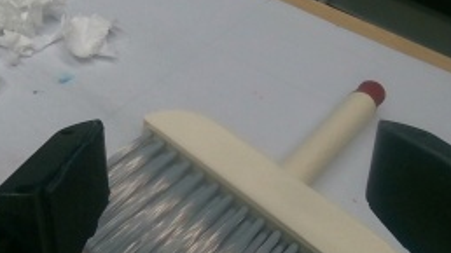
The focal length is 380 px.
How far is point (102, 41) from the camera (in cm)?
29.3
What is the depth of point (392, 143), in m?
0.090
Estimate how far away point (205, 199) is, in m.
0.209
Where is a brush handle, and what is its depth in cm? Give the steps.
Pixel: (353, 112)
Endpoints: (325, 120), (348, 142)
Apparent span = sqrt((348 - 325)^2 + (142 - 120)^2) = 32 px
Real span: about 2.2 cm
Depth = focal length * real span / apparent span = 380 * 2.2 / 32 = 26.1 cm
